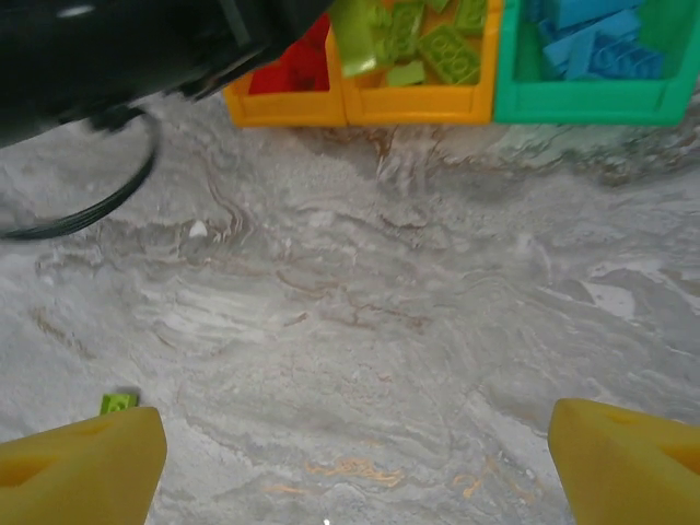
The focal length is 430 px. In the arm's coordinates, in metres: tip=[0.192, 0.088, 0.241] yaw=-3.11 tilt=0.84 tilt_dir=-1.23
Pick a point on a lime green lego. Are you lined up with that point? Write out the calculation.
Lime green lego: at (443, 48)
Where the gripper would land, going straight down: (464, 416)
Offset right in the picture: about 0.017 m, after correcting for the viewing angle (in raw pixels, the point is left of the landing spot)
Offset up in the picture: about 0.300 m
Picture right, in the arm's axes = (cos(yaw), sin(yaw)) = (cos(-3.11), sin(-3.11)) = (-1.000, -0.032)
Picture up, in the arm's axes = (-sin(yaw), cos(yaw)) = (0.032, -1.000)
Move = offset right * picture right + offset up * picture up = 0.017 * (-1.000, -0.032) + 0.300 * (0.032, -1.000) = (-0.007, -0.301) m
New position = tip + move = (0.192, 0.088) + (-0.007, -0.301) = (0.185, -0.213) m
Distance to move = sqrt((-0.007)^2 + (-0.301)^2) = 0.301 m
Lined up (within 0.02 m)? 0.301 >= 0.02, so no
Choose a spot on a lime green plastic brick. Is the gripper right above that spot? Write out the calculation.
Lime green plastic brick: at (407, 24)
Where the gripper would land, going straight down: (464, 416)
Offset right in the picture: about -0.011 m
Offset up in the picture: about 0.342 m
Picture right, in the arm's axes = (cos(yaw), sin(yaw)) = (cos(-3.11), sin(-3.11)) = (-1.000, -0.032)
Picture up, in the arm's axes = (-sin(yaw), cos(yaw)) = (0.032, -1.000)
Move = offset right * picture right + offset up * picture up = -0.011 * (-1.000, -0.032) + 0.342 * (0.032, -1.000) = (0.022, -0.342) m
New position = tip + move = (0.192, 0.088) + (0.022, -0.342) = (0.214, -0.254) m
Distance to move = sqrt(0.022^2 + (-0.342)^2) = 0.343 m
Lined up (within 0.02 m)? 0.343 >= 0.02, so no
